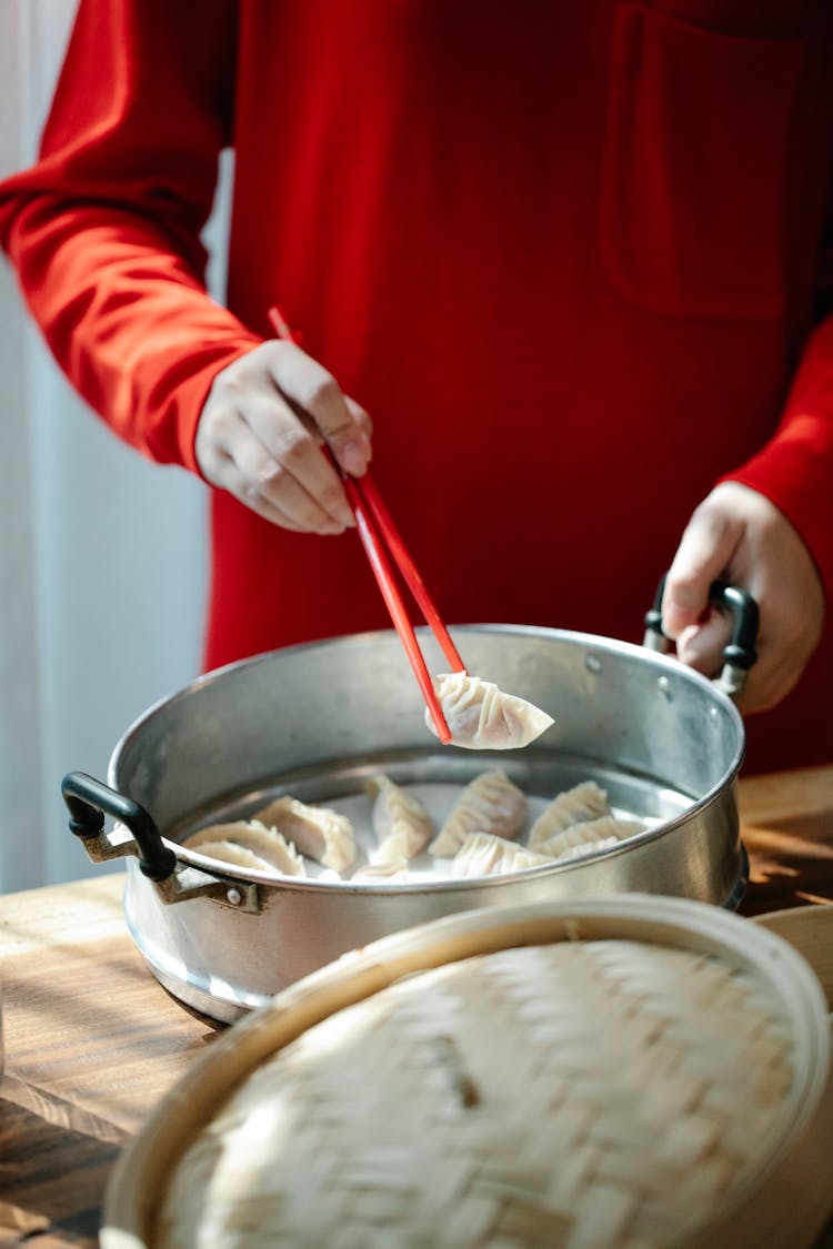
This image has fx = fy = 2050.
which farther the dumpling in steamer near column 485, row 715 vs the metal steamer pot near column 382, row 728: metal steamer pot
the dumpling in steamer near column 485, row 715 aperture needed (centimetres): 3.1
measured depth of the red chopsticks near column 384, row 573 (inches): 38.4
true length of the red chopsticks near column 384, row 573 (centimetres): 22.5
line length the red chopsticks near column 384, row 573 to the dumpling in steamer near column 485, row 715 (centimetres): 9.1
